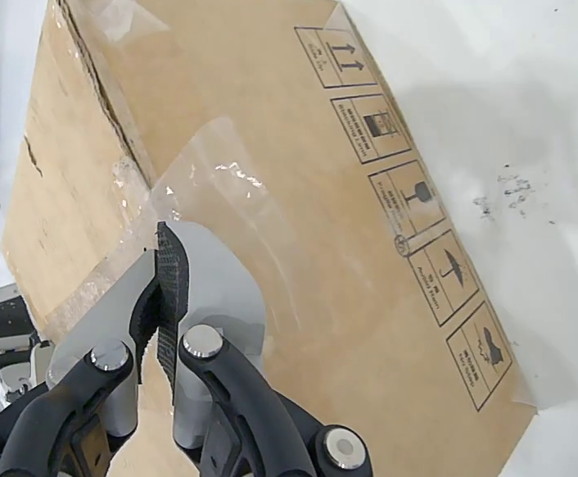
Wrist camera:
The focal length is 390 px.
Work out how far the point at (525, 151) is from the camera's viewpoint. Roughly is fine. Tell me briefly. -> 192 millimetres.
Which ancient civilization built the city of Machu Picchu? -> The Inca
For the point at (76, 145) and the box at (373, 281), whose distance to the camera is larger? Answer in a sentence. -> The box at (373, 281) is deeper.
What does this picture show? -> It shows a gripper with grey fingers positioned over a taped cardboard box on a white surface.
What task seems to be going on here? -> A gripper appears to be handling the clear tape on a cardboard box.
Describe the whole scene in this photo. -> A brown cardboard box with clear packing tape and a row of printed handling symbols rests on a white surface. A two-fingered gripper with black linkages and grey fingers reaches in from the bottom of the view. The white surface has some dark scuff marks to the right of the box.
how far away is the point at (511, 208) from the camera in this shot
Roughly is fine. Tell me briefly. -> Roughly 203 millimetres from the viewpoint.
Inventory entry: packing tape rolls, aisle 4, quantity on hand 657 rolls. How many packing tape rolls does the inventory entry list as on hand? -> 657 rolls
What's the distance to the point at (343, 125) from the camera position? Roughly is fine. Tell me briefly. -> Maybe 185 millimetres.
